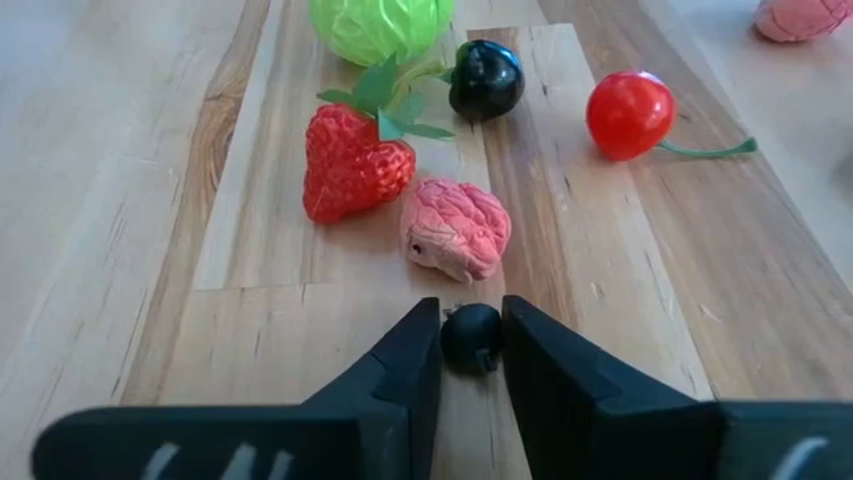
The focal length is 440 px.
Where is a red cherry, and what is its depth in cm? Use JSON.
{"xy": [628, 114], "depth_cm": 12.4}
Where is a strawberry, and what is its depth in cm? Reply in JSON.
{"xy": [349, 163], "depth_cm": 11.2}
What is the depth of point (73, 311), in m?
0.118
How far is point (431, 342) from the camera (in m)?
0.079
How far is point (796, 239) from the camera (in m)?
0.119
